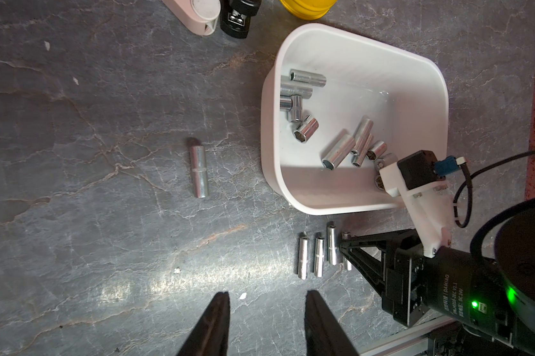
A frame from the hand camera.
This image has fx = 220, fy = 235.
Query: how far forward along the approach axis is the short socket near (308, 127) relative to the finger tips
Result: Around 18.7 centimeters forward.
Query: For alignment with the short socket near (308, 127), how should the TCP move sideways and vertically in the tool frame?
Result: Move the gripper 4.9 centimeters to the right and 2.6 centimeters up.
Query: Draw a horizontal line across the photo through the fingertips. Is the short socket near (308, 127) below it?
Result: No.
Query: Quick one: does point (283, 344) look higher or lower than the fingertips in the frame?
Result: Point (283, 344) is lower in the frame.
